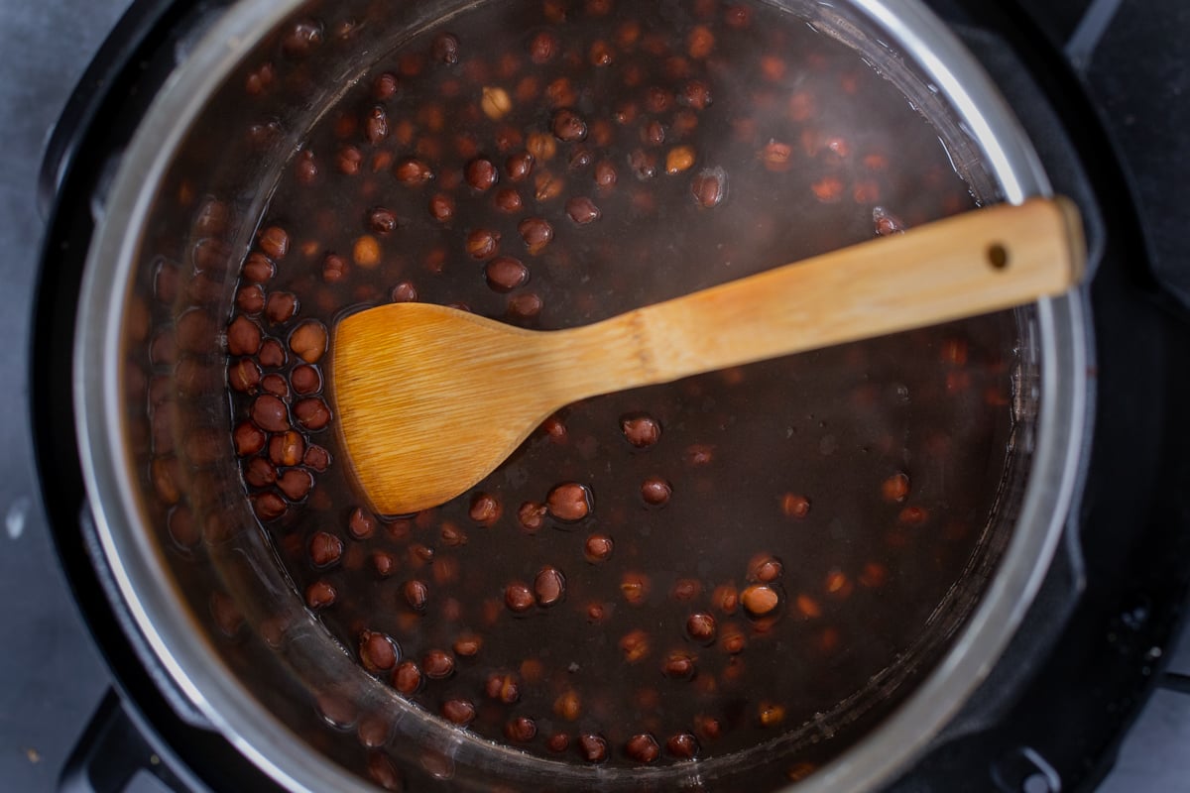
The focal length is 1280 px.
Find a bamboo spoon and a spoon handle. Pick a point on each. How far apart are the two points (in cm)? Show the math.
Bamboo spoon: pixel (522, 377), depth ≈ 36.4 cm
Spoon handle: pixel (851, 293), depth ≈ 30.1 cm
Gap in the image plane ≈ 8.3 cm
Depth gap = 36.4 − 30.1 = 6.3 cm
Straight-line distance = √(gap in the image plane² + depth gap²) = √(8.3² + 6.3²) = 10.4 cm
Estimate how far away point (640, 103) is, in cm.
38.6
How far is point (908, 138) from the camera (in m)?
0.38
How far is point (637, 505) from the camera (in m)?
0.39
